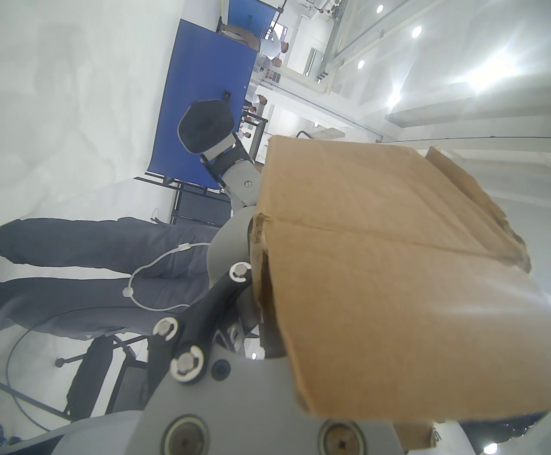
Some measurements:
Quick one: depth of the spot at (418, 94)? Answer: 12.8 ft
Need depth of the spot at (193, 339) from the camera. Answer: 0.2 ft
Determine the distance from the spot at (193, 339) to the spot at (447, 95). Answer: 17.4 ft
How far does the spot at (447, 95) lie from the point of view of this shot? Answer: 11.4 ft
